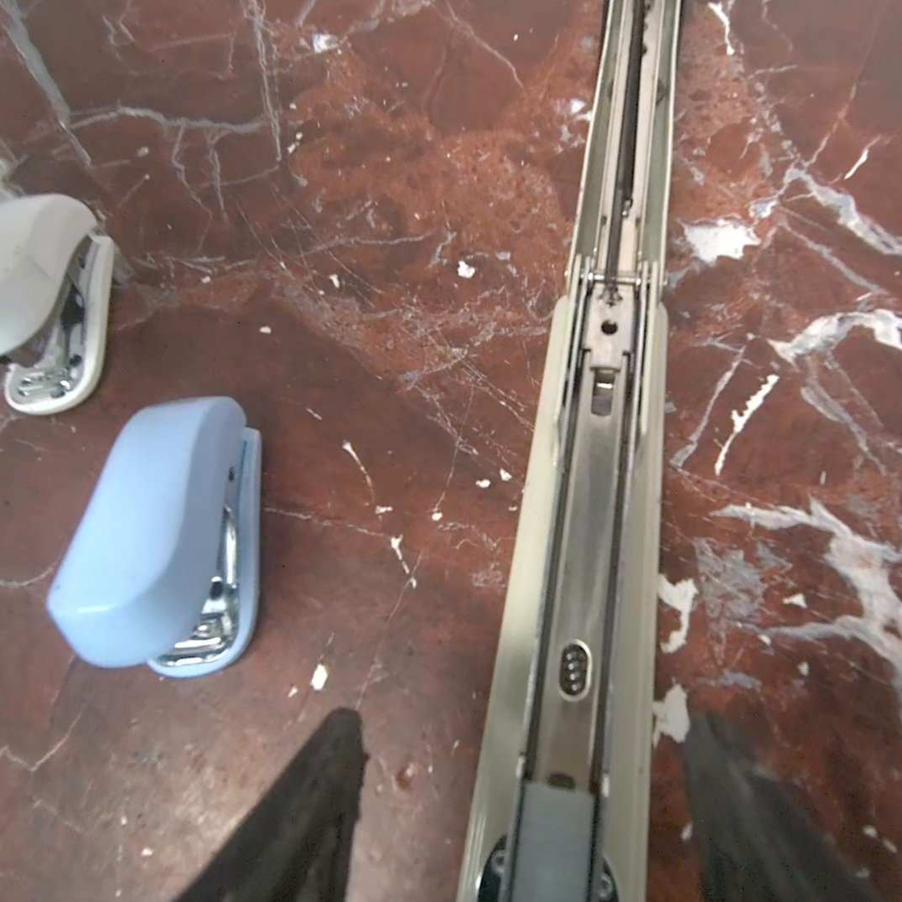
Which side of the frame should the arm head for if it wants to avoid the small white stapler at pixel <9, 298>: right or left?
right

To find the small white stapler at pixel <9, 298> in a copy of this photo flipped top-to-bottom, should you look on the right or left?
left

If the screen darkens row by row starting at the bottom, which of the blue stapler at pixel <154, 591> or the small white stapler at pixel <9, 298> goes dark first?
the blue stapler

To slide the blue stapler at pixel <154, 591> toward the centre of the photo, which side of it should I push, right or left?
left

